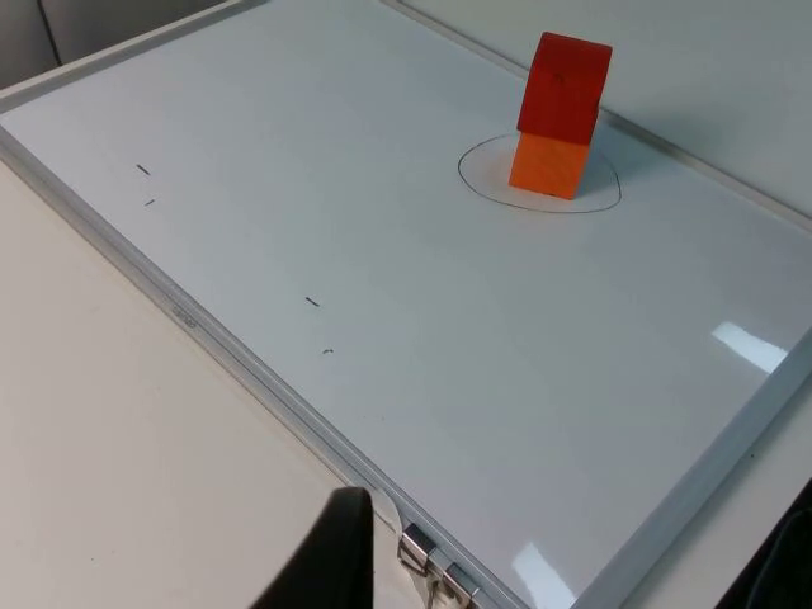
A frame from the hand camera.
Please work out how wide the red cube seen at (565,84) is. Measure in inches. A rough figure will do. The red cube seen at (565,84): about 2 inches.
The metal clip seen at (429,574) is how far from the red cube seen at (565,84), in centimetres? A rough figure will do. It comes to 32 centimetres.
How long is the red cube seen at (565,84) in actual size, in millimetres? It's 67 millimetres long.
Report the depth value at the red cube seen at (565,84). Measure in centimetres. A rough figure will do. 52 centimetres.
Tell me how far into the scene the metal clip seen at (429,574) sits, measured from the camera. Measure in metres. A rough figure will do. Its depth is about 0.40 metres.
